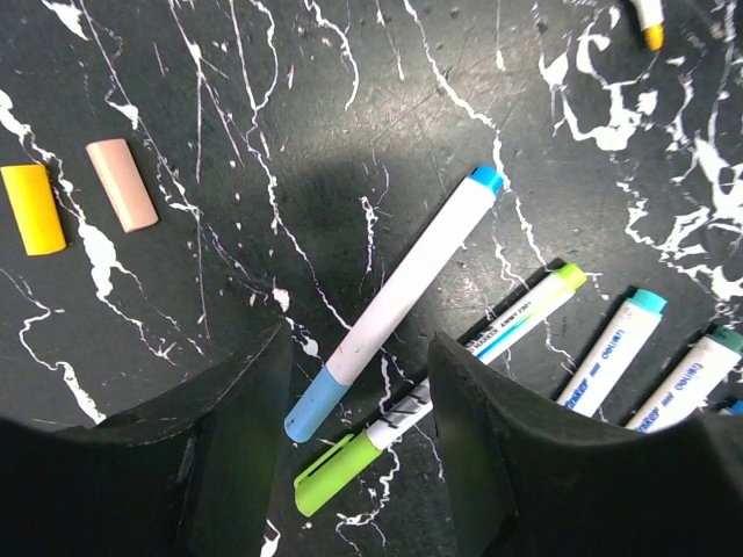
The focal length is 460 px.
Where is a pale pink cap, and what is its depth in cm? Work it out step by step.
Pixel: (112, 159)
Edge pixels: (104, 140), (141, 228)
Span in the image = sqrt((141 - 104)^2 + (228 - 140)^2) = 95 px
Real span ≈ 3.1 cm
Distance = focal length * real span / span in the image = 460 * 3.1 / 95 = 15.0 cm
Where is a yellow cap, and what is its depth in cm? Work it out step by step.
Pixel: (27, 180)
Edge pixels: (21, 165), (49, 254)
Span in the image = sqrt((49 - 21)^2 + (254 - 165)^2) = 93 px
Real span ≈ 3.1 cm
Distance = focal length * real span / span in the image = 460 * 3.1 / 93 = 15.3 cm
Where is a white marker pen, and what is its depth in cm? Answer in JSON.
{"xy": [635, 319], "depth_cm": 16.4}
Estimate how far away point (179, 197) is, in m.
0.162
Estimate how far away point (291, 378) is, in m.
0.178
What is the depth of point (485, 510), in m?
0.077
